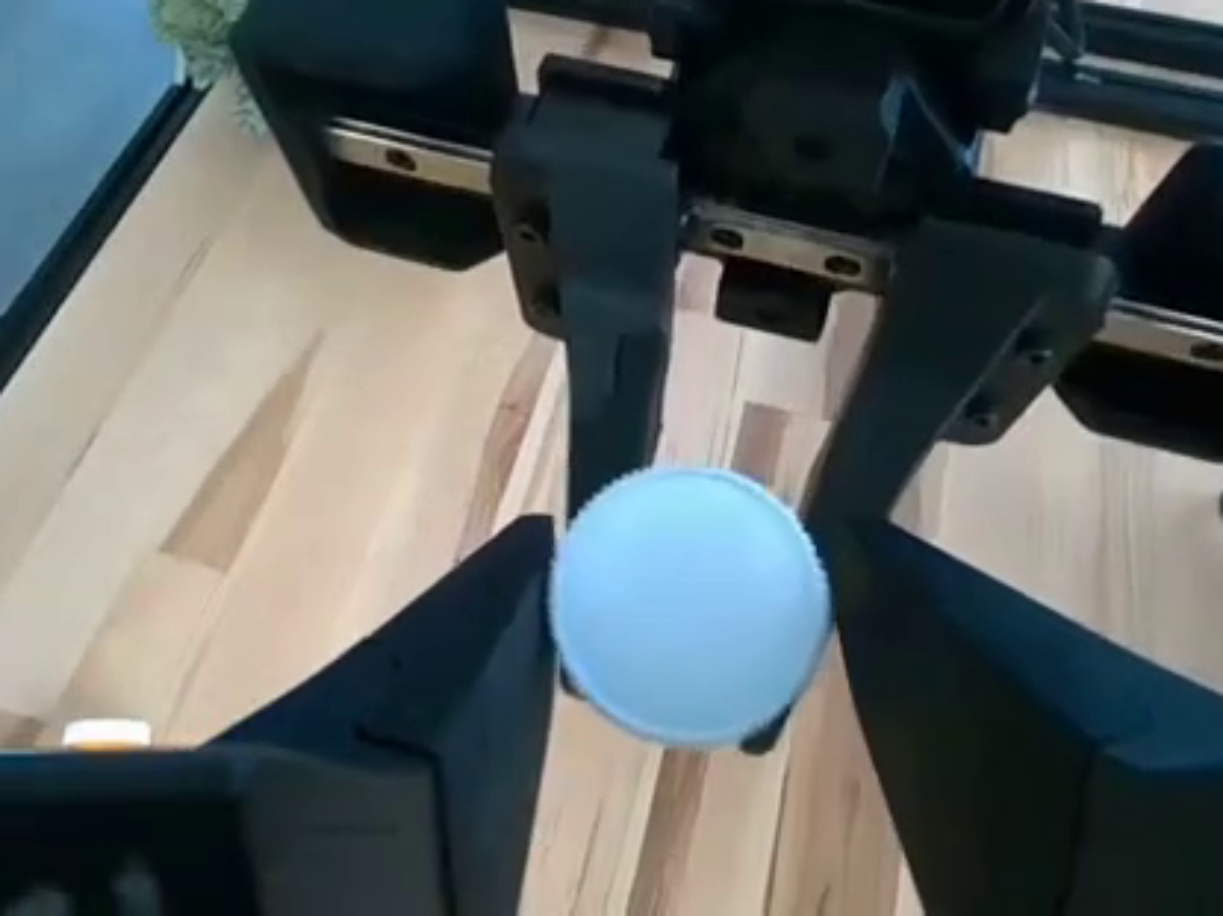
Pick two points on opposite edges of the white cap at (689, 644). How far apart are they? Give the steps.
Actual size ≈ 2.8 cm
Edge pixels: (689, 469), (689, 746)
Apparent size = 746 − 469 = 277 px
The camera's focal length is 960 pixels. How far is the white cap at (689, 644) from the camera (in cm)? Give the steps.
Depth = focal length × actual size ÷ apparent size = 960 × 2.8 ÷ 277 = 9.7 cm
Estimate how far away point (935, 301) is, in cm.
14.4
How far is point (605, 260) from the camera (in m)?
0.15
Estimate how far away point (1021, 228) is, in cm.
14.8
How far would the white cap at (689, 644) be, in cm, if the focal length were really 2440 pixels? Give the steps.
Depth = focal length × actual size ÷ apparent size = 2440 × 2.8 ÷ 277 = 24.7 cm
